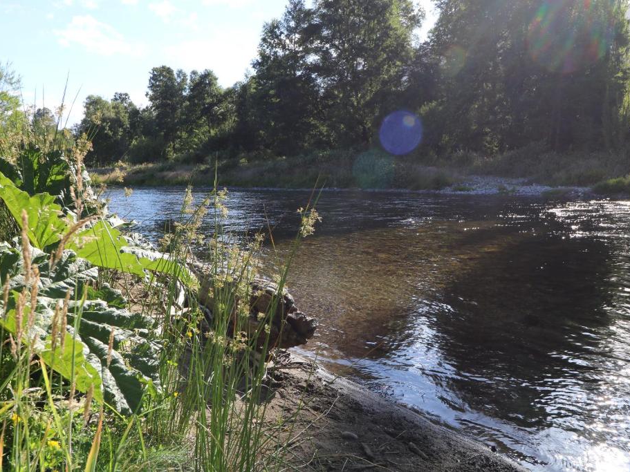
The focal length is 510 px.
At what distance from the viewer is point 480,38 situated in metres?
29.1

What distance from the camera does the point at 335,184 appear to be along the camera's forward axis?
26.5 meters

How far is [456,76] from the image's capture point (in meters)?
29.9

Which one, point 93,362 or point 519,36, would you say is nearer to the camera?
point 93,362

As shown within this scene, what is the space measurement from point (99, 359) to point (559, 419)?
2.80 metres

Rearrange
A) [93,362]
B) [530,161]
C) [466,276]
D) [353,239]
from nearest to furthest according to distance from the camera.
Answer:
1. [93,362]
2. [466,276]
3. [353,239]
4. [530,161]

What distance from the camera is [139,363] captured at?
1815 millimetres

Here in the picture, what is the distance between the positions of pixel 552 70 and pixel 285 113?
1882 centimetres

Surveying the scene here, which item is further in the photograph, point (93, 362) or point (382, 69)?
point (382, 69)

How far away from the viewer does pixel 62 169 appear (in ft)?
9.31

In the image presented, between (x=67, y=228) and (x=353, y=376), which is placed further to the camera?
(x=353, y=376)

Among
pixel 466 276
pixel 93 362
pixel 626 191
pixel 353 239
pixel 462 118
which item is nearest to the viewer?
pixel 93 362

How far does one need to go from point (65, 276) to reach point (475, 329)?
12.9 ft

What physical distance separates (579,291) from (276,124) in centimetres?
3460

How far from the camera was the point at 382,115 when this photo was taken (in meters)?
33.3

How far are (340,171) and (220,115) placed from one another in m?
31.2

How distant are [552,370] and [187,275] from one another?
3061 millimetres

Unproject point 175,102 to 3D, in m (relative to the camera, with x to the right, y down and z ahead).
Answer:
(-16.69, -15.95, 61.03)

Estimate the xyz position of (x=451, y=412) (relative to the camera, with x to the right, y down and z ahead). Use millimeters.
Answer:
(896, 1154, 3327)

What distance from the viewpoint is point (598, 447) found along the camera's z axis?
289cm

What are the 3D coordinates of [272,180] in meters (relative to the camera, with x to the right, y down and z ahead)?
(-2.47, -3.20, 29.44)

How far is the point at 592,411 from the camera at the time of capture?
3282mm

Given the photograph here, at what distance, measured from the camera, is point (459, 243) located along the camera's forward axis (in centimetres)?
947
